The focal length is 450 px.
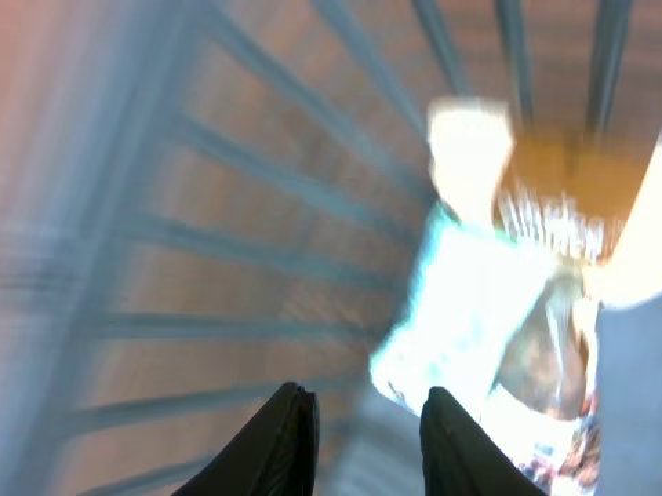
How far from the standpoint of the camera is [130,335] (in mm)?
156

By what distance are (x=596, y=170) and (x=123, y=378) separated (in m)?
0.26

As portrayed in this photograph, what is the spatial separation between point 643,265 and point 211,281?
231mm

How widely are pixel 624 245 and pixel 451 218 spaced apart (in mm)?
102

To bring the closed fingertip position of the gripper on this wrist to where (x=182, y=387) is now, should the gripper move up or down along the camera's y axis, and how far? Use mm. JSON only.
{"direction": "down", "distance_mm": 22}

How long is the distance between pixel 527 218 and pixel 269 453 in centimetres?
24.4

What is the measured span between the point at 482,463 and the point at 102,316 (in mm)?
127

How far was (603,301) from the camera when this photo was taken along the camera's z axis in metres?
0.25

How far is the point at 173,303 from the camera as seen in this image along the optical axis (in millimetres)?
165

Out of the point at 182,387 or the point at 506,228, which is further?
the point at 506,228

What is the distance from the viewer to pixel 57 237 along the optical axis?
0.422ft

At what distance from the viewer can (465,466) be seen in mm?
61

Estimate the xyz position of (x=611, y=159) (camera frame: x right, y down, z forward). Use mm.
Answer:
(159, -51, 242)

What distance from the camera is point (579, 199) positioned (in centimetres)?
25.2

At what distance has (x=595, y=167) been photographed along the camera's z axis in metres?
0.25

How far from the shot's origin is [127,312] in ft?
0.50

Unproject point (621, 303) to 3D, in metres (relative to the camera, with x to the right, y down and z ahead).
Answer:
(0.167, 0.032, 0.244)

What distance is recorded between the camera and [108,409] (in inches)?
6.32

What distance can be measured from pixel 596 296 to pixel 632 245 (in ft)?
0.12

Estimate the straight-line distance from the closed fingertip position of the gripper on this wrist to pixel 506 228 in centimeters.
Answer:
21.2

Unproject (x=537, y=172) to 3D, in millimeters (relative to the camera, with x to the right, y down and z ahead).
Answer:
(125, -46, 263)
